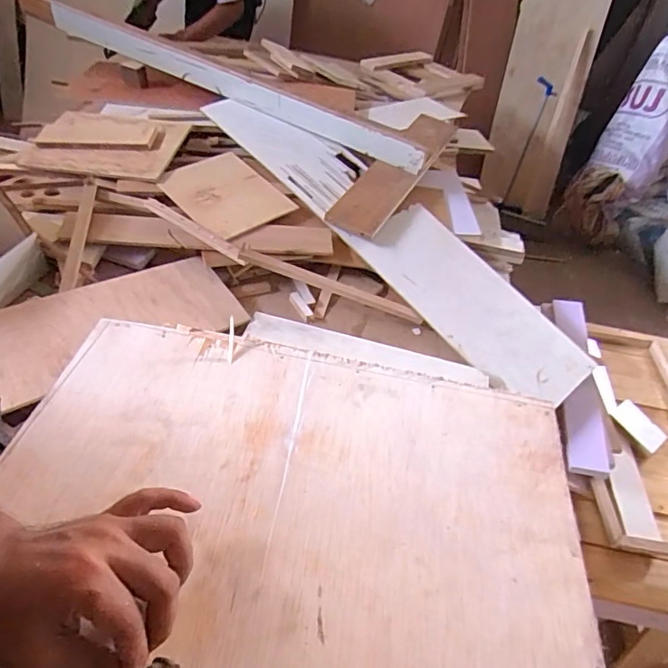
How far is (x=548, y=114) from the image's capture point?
93.32 inches

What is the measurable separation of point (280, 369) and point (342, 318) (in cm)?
53.4

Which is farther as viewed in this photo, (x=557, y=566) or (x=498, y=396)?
(x=498, y=396)

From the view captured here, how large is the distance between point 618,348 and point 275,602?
121.7 centimetres

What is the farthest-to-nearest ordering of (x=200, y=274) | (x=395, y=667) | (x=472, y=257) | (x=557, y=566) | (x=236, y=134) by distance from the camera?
(x=236, y=134), (x=472, y=257), (x=200, y=274), (x=557, y=566), (x=395, y=667)

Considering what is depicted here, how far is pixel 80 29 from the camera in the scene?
1.356 metres

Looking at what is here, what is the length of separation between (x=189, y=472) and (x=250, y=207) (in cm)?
76.9

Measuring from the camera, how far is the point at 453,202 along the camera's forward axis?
126.5 cm

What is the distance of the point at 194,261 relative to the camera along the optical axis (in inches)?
40.14

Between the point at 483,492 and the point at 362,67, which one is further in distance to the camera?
the point at 362,67

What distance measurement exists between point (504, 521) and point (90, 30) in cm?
155.9

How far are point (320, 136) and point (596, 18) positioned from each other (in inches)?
65.21

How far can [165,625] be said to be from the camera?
0.313m

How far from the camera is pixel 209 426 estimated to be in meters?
0.456

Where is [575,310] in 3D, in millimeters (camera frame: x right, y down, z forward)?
(605, -58, 1265)

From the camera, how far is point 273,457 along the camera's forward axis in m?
0.442

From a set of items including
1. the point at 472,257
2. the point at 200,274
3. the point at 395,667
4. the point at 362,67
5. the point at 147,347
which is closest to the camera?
the point at 395,667

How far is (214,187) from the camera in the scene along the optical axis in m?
1.112

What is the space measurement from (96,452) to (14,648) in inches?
6.34

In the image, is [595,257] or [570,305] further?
[595,257]

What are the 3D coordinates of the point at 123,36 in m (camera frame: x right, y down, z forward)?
(-0.551, -0.778, 1.320)

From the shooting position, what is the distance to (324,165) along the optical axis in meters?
1.236

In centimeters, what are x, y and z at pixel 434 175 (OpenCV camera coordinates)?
(27.2, -43.3, 137.4)
